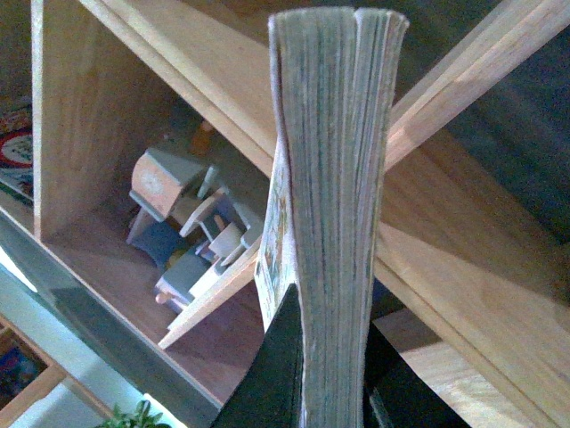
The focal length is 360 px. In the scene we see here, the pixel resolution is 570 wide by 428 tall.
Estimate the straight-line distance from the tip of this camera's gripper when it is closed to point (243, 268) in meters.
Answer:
0.33

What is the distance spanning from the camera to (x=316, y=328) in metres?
0.07

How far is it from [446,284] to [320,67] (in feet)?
1.04

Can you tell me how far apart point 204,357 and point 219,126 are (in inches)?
23.59

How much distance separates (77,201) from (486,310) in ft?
2.37

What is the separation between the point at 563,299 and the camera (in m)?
0.45

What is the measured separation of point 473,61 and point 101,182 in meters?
0.71

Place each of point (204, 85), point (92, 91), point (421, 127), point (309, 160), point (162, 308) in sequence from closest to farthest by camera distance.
point (309, 160) < point (421, 127) < point (204, 85) < point (92, 91) < point (162, 308)

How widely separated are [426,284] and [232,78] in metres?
0.25

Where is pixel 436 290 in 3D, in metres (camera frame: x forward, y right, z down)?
(0.317, 0.136, 0.065)

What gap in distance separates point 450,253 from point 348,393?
321mm

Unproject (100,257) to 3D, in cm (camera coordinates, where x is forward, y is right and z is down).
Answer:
(75.6, -39.7, 8.4)

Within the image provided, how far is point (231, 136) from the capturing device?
12.36 inches

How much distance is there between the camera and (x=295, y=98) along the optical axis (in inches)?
2.29

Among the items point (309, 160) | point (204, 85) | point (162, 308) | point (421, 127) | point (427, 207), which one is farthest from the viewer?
point (162, 308)

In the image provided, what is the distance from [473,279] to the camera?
13.87 inches

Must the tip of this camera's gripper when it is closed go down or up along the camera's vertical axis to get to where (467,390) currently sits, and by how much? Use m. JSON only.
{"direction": "down", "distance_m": 0.214}

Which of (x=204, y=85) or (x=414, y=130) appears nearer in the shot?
(x=414, y=130)

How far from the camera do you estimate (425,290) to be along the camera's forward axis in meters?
0.32

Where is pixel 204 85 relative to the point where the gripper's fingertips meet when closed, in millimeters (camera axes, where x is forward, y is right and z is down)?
(200, -76, -135)

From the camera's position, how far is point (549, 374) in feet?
1.11

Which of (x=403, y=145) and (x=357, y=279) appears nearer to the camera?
(x=357, y=279)

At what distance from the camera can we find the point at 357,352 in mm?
70

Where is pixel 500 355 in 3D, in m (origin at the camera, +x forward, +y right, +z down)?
(0.326, 0.200, 0.127)

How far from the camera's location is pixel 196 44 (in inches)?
12.30

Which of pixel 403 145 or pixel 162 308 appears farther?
pixel 162 308

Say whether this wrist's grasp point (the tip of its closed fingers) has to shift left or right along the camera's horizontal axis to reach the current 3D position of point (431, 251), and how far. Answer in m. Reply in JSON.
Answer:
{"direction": "right", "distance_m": 0.132}
